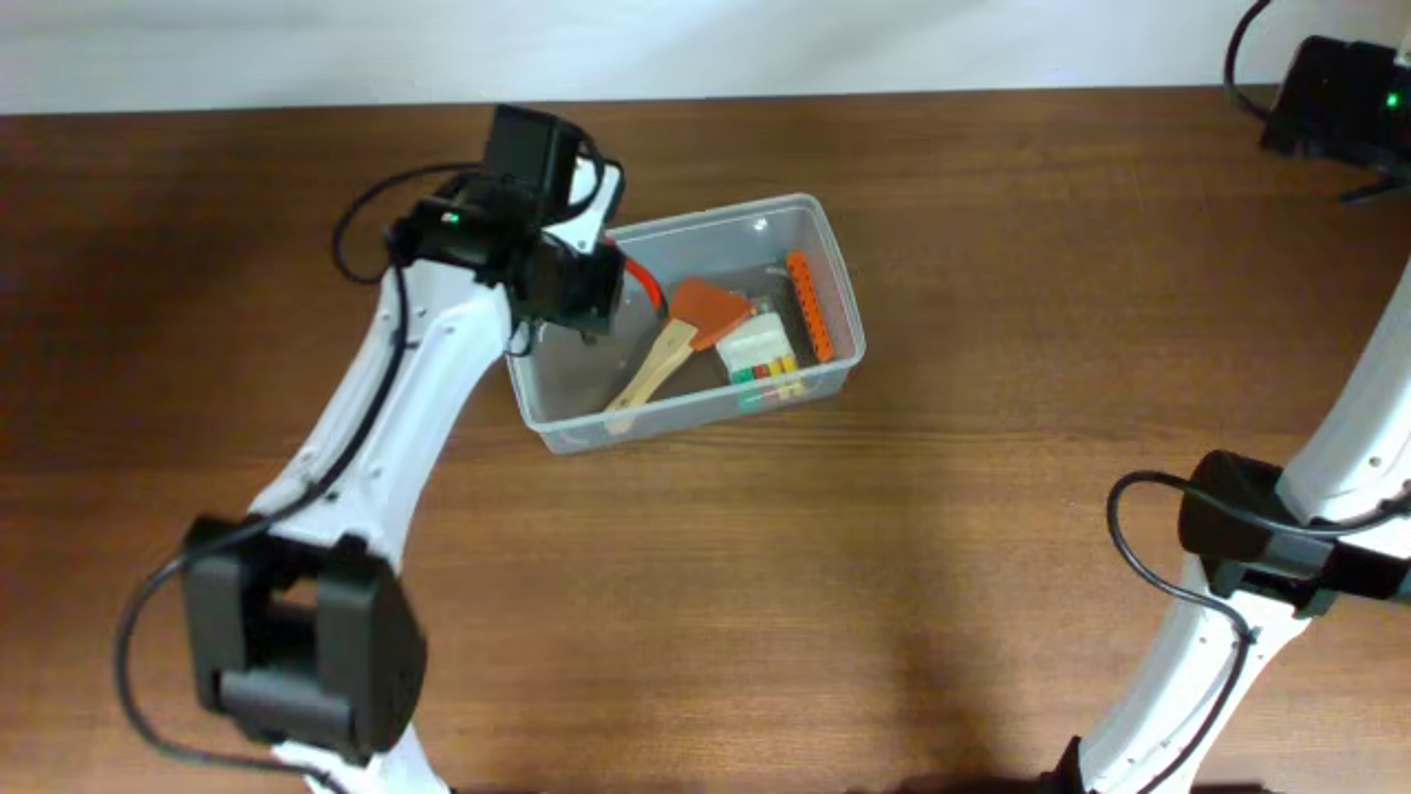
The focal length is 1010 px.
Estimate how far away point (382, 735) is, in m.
0.480
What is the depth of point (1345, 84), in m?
0.584
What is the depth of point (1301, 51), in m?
0.604
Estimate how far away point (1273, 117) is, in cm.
62.0
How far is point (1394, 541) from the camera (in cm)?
48.1
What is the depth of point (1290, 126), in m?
0.618
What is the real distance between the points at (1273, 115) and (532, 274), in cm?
46.4
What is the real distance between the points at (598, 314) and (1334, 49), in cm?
50.0
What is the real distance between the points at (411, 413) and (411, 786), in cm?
26.2
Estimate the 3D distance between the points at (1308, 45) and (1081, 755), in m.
0.481
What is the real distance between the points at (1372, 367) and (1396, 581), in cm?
11.7
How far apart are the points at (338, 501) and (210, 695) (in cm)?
11.4
